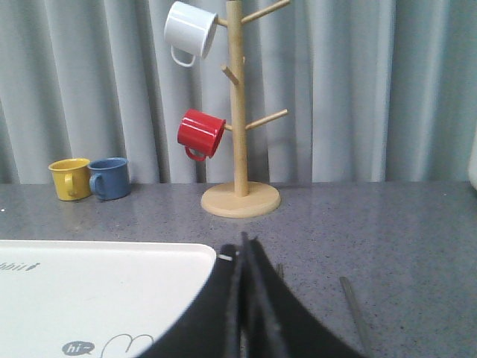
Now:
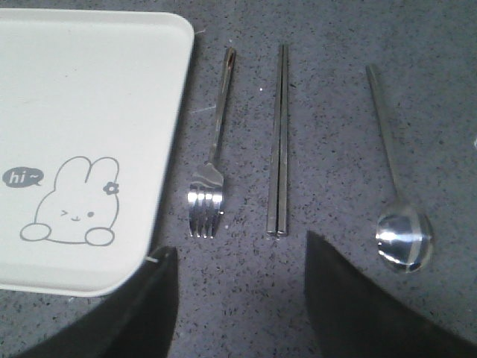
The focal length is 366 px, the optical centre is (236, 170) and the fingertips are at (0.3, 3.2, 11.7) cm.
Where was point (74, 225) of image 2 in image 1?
out of view
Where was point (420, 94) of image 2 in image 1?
[381, 296]
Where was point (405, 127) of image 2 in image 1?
[373, 317]
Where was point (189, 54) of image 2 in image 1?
[212, 267]
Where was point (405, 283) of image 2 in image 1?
out of view
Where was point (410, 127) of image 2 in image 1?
[377, 317]
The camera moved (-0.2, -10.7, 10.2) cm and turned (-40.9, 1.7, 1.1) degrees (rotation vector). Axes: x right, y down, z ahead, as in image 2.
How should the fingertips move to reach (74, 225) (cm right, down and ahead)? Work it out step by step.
In image 1: out of view, so can't triangulate
Depth by eye ≈ 26.1 cm
Right of the camera ≈ -11.4 cm
Down from the camera ≈ 3.9 cm
From the fingertips = (right, down, depth) - fingertips = (-11.4, 3.9, 26.1) - (0.3, 3.2, 11.7) = (-11.7, 0.7, 14.4) cm
Between the fingers? no
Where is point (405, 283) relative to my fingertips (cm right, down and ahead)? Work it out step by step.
In image 1: out of view, so can't triangulate
Depth by eye ≈ 23.3 cm
Right of the camera ≈ 10.6 cm
Down from the camera ≈ 7.1 cm
From the fingertips = (right, down, depth) - fingertips = (10.6, 7.1, 23.3) - (0.3, 3.2, 11.7) = (10.3, 3.9, 11.6) cm
Between the fingers? no
